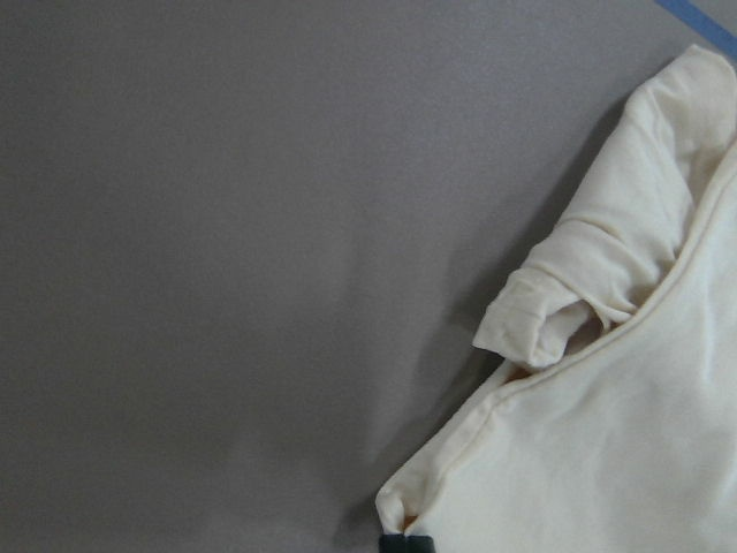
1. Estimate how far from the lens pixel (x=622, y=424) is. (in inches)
The distance from the camera to pixel (x=622, y=424) is 7.5 in.
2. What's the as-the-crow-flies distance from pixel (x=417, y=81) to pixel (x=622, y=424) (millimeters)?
Straight-line distance, pixel (x=417, y=81) to pixel (x=622, y=424): 139 mm.
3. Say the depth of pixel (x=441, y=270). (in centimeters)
In camera coordinates, pixel (x=441, y=270) has a depth of 17.7 cm.
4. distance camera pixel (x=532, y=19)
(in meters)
Pixel (x=532, y=19) has a depth from the camera of 0.193 m.
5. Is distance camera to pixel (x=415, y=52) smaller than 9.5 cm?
No
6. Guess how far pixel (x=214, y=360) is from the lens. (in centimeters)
Pixel (x=214, y=360) is at a depth of 15.3 cm.
